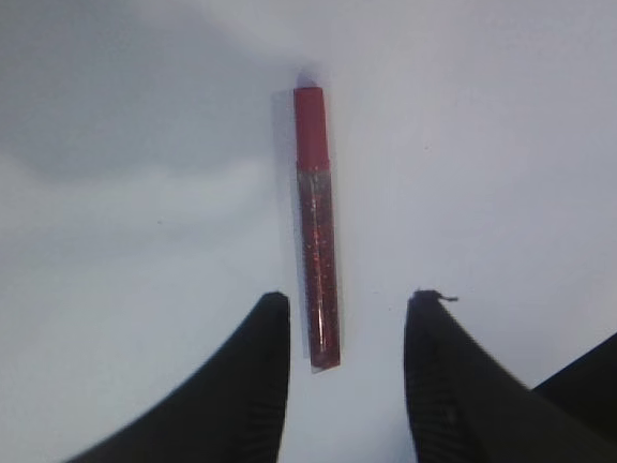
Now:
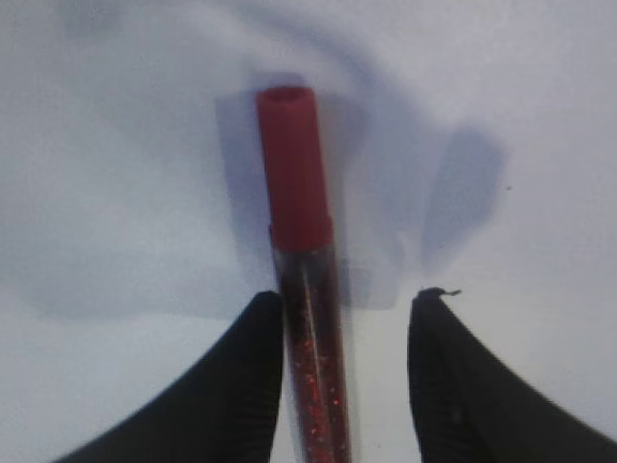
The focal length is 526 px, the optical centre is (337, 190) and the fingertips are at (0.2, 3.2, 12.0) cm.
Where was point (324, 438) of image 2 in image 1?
[321, 299]
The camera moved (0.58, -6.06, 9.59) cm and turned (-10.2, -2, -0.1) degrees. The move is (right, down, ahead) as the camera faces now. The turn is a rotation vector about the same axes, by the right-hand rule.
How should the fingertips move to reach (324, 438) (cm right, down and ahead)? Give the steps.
Match in image 1: (321, 299)
Lens distortion: small
Corrected for the turn = (321, 299) rotated by (10.2, 2, 0.1) degrees = (339, 204)
Disparity in y = 204 - 438 = -234 px
Pixels from centre = 204 - 190 = 14 px
Depth = (focal length * move down - pixels from centre * move ahead) / disparity = (526 * (-6.06) - 14 * 9.59) / (-234) = (-3187.56 - 134.26) / (-234) = -3321.82 / (-234) = 14.2 cm
Right of the camera = (x - centre x) * depth / focal length = (324 - 337) * 14.2 / 526 = -0.4 cm
Down from the camera = (y - centre y) * depth / focal length = (438 - 190) * 14.2 / 526 = 6.7 cm
Offset = (right, down, depth) - fingertips = (-0.4, 6.7, 14.2) - (0.2, 3.2, 12.0) = (-0.6, 3.5, 2.2) cm
If I closed now, would that point be between the fingertips? no
